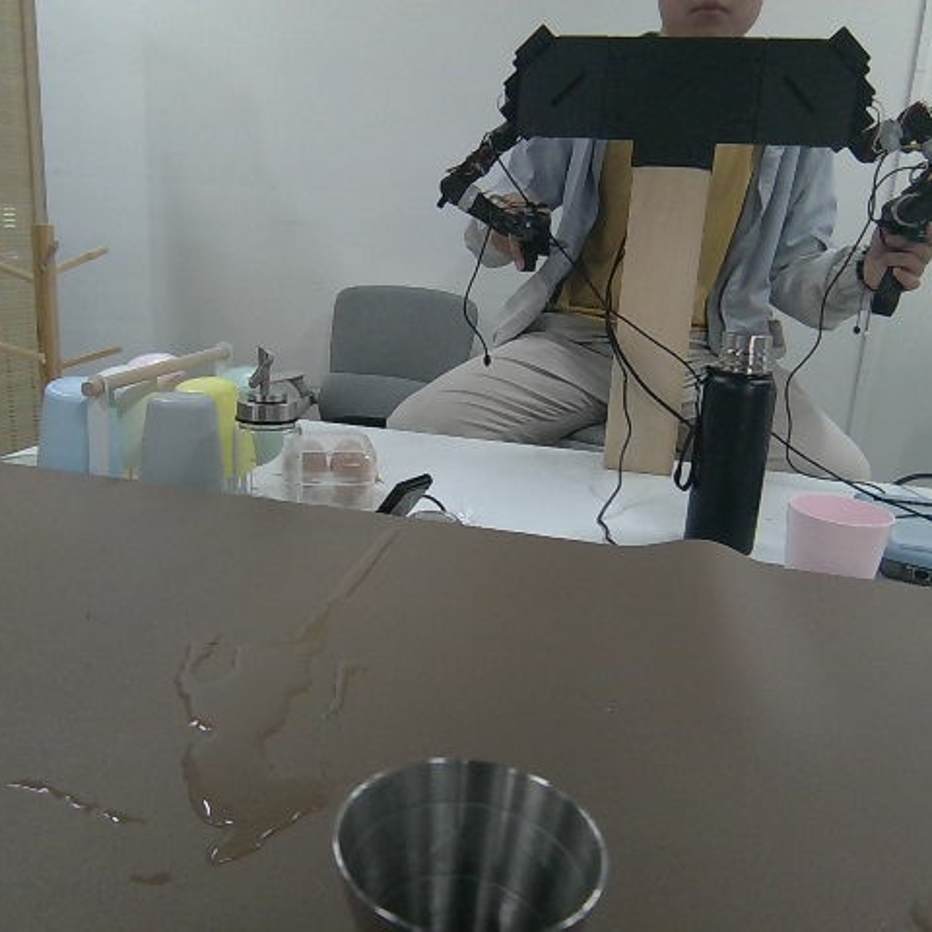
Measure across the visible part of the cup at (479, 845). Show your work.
Physical span ≈ 4.6 cm
Endpoints: (334, 845), (602, 845)
Apparent span = 602 - 334 = 268 px
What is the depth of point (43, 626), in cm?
47.4
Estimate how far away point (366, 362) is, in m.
2.502
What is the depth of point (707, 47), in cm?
106.9
